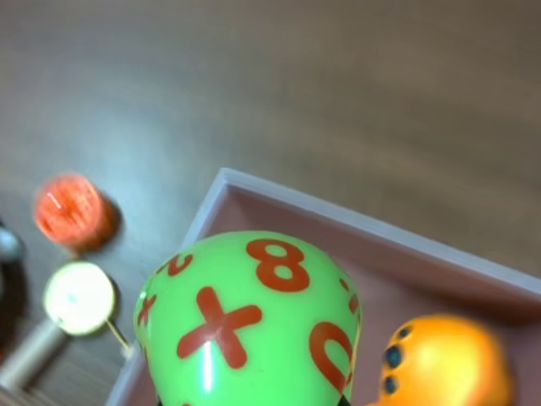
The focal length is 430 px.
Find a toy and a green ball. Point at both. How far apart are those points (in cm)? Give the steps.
Toy: at (444, 385), depth ≈ 21.5 cm
Green ball: at (249, 309), depth ≈ 7.4 cm
Gap across the image ≈ 11.5 cm
Depth gap = 21.5 - 7.4 = 14.1 cm
Straight-line distance = √(gap across the image² + depth gap²) = √(11.5² + 14.1²) = 18.2 cm
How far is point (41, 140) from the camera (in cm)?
37.2
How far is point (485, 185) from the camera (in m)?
0.308
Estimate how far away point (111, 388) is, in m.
0.299
